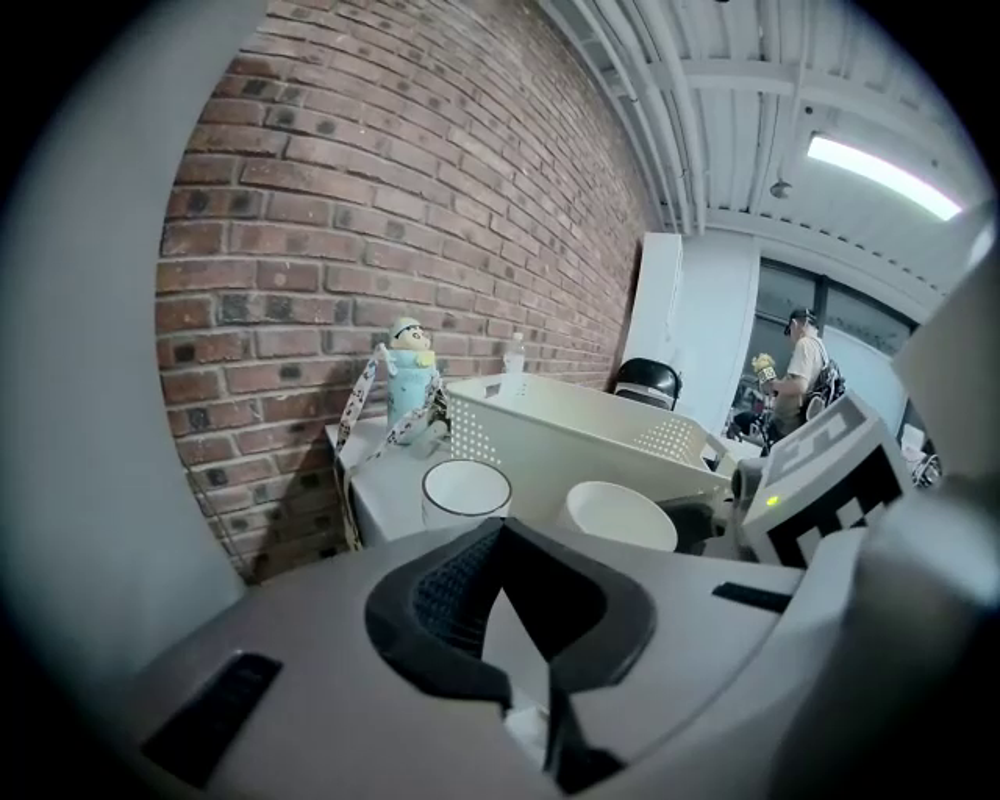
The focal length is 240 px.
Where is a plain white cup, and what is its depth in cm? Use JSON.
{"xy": [463, 478], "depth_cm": 21.6}
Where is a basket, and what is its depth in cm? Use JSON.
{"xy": [553, 435], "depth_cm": 22.6}
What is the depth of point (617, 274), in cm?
127.8
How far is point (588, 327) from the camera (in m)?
1.164
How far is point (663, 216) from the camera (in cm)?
180.9
